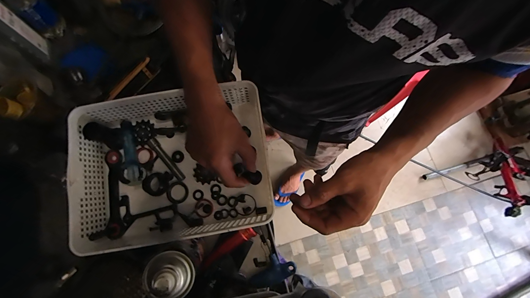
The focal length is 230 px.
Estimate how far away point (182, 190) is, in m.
0.385
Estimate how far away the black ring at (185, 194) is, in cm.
44.9
